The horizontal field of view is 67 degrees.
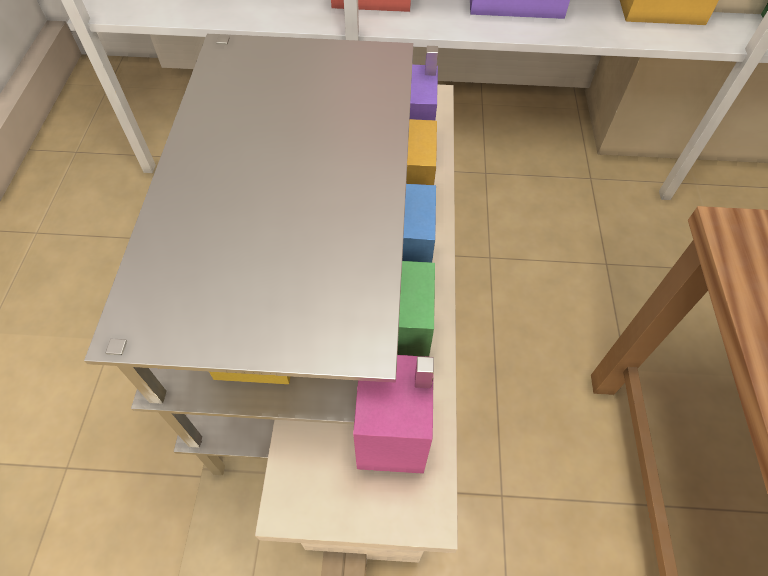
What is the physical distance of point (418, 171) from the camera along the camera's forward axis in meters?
1.382

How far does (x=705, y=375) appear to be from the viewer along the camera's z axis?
1984 mm

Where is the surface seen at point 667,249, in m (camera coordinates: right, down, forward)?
(1.123, -0.152, 2.276)

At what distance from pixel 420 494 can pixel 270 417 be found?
348 millimetres

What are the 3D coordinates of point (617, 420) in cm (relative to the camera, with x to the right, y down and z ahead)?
(76.9, 43.6, 189.3)

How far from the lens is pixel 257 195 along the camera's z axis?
1.222 meters

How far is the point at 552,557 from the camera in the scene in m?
1.667

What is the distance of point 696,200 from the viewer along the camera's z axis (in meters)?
2.418

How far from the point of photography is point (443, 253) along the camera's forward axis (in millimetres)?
1510

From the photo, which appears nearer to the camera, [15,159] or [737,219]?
[737,219]

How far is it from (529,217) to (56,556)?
6.553ft

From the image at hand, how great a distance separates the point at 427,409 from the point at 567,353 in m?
1.139

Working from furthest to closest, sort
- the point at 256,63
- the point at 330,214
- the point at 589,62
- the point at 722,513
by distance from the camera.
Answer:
the point at 589,62
the point at 722,513
the point at 256,63
the point at 330,214

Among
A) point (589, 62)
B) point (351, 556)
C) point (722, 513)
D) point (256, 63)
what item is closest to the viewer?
point (256, 63)

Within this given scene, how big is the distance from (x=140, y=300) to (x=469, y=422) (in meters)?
1.169

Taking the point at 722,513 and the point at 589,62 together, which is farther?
the point at 589,62

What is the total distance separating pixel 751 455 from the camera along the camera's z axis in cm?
183.5

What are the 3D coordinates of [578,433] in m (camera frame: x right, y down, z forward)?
(0.632, 0.473, 1.868)

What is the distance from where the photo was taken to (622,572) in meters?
1.648

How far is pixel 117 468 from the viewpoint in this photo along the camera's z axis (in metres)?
1.790

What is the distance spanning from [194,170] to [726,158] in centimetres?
232.8

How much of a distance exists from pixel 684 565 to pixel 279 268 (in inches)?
57.62
